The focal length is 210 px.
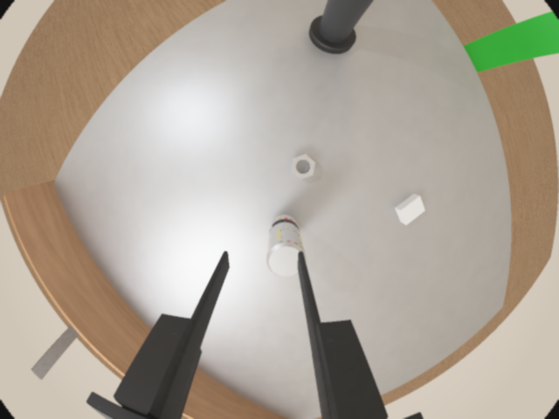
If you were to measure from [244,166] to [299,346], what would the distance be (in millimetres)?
479

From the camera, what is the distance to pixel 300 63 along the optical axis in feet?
1.040

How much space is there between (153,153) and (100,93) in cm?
169.2

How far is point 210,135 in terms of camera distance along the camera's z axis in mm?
352

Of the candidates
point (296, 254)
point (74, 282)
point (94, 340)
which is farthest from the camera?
point (74, 282)

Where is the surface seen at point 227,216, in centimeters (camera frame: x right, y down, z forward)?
(-9.9, 1.2, 39.1)

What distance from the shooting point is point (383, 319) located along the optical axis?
0.467 metres

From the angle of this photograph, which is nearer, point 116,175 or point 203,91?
point 203,91

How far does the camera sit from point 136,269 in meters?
0.426

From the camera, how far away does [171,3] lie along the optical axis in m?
0.929

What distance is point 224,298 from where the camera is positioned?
442 millimetres

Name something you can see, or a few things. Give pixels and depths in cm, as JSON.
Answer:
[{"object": "block", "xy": [410, 209], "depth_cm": 36.4}, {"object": "nut", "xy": [309, 166], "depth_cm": 35.4}, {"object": "can", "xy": [284, 246], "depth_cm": 26.2}]

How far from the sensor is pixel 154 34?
1006 millimetres

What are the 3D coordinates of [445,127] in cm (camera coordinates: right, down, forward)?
(36.9, -18.4, 34.0)

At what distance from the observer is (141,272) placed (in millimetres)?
429

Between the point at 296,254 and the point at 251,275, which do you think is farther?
the point at 251,275

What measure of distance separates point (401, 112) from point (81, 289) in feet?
2.803

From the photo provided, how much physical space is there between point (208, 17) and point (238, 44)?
0.351ft
